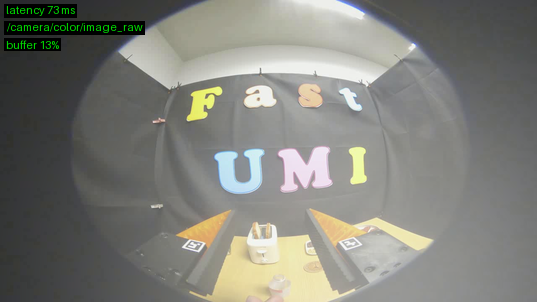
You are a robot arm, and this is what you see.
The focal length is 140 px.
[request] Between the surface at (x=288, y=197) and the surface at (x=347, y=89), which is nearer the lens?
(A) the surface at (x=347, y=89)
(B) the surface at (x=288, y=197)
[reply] B
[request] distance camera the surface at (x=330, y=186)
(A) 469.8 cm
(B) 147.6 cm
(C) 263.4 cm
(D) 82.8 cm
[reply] D
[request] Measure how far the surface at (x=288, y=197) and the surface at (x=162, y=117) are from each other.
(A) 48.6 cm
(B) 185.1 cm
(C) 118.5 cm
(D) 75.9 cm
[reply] C
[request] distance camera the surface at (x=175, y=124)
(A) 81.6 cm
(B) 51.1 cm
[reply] A
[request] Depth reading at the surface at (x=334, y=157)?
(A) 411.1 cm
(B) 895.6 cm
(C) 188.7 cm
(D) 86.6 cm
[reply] D
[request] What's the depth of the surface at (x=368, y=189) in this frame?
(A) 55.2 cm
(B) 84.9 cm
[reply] B
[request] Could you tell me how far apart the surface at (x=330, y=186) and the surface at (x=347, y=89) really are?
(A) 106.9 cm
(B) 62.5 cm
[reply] A
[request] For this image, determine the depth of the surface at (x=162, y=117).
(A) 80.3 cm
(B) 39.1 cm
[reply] A
